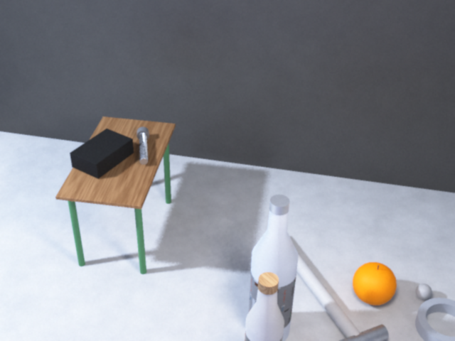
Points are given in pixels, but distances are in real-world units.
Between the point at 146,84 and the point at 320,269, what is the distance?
0.588 m

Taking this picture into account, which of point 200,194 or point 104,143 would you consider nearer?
point 104,143

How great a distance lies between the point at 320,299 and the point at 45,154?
79.0cm

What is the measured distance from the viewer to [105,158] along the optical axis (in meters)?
1.163

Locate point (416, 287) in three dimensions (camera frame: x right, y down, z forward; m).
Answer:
(0.362, 0.223, 1.198)

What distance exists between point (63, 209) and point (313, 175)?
1.934ft

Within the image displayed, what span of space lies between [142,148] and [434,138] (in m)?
0.652

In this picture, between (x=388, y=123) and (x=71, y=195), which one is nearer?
(x=71, y=195)

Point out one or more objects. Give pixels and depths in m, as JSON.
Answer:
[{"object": "ball", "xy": [424, 291], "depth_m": 1.183}, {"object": "bottle", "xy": [265, 312], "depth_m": 0.941}]

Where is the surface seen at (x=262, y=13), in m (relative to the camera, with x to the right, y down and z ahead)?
(0.073, -0.328, 1.306)

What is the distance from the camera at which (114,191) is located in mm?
1138

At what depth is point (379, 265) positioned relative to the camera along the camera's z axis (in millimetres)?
1171

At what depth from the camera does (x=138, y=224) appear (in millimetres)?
1163

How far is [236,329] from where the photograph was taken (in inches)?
44.72

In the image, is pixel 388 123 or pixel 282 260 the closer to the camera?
pixel 282 260

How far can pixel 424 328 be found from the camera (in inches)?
43.90

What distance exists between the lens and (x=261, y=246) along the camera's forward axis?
1.003 metres

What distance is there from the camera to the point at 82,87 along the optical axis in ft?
4.944
